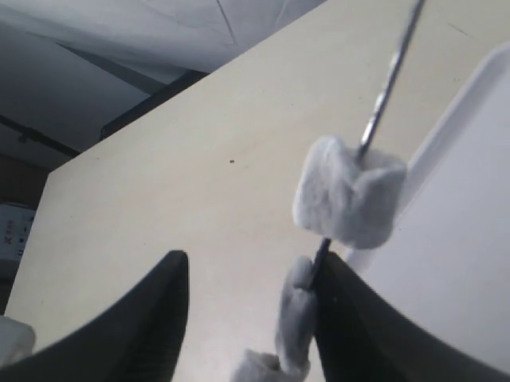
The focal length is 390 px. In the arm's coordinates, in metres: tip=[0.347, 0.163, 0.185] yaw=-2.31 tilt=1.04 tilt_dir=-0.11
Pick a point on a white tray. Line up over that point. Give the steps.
White tray: at (441, 270)
Where the gripper would land: (471, 318)
Error right in the image: about -0.013 m
Error up in the image: about 0.032 m
Image right, in the arm's axes = (cos(yaw), sin(yaw)) = (cos(-2.31), sin(-2.31)) = (-0.674, -0.739)
Image up, in the arm's axes = (-sin(yaw), cos(yaw)) = (0.739, -0.674)
Move = error right * image right + error up * image up = -0.013 * (-0.674, -0.739) + 0.032 * (0.739, -0.674) = (0.032, -0.012) m
New position = tip + move = (0.347, 0.163) + (0.032, -0.012) = (0.379, 0.151) m
Distance to move = sqrt(0.032^2 + (-0.012)^2) = 0.034 m
Already lined up (within 0.02 m)? 0.034 >= 0.02, so no
